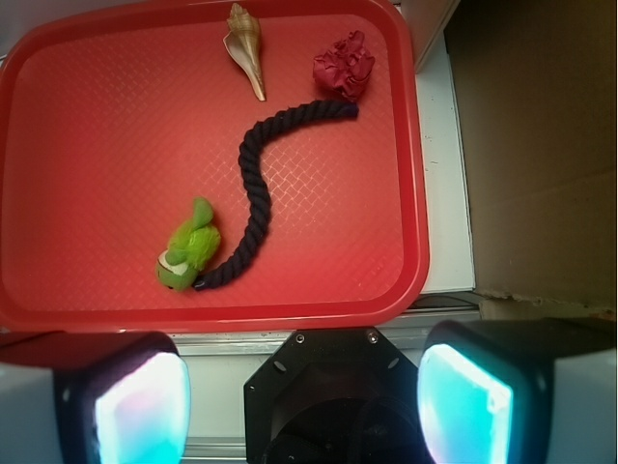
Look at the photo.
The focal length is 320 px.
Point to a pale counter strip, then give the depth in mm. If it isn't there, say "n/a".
(x=446, y=193), 292 mm
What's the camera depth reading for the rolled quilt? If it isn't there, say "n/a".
n/a
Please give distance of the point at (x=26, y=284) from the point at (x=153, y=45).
267 mm
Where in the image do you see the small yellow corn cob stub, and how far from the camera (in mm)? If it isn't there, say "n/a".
n/a
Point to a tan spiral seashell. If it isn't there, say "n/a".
(x=245, y=43)
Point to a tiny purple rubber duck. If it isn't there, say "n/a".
n/a
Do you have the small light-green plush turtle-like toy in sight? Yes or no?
Yes
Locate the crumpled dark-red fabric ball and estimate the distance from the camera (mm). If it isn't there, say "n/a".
(x=345, y=66), 271 mm
